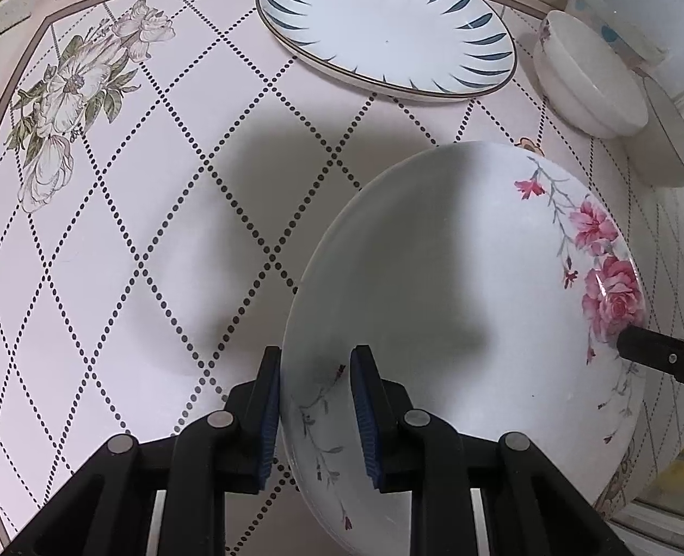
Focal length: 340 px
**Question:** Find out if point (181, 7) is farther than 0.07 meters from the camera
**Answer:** yes

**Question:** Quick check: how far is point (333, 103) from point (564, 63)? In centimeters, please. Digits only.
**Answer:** 16.8

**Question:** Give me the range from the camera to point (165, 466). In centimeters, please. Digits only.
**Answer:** 5.9

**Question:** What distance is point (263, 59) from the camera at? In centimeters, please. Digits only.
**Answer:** 17.5

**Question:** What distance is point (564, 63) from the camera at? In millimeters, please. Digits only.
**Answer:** 157

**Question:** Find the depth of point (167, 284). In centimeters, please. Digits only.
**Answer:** 14.7

